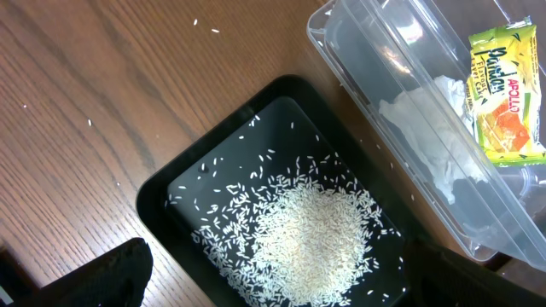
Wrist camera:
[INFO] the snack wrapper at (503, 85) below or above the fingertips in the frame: above
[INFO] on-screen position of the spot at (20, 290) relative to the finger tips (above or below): below
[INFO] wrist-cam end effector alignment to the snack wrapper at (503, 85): 213mm to the right and 18mm up
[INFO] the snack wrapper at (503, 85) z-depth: 254mm
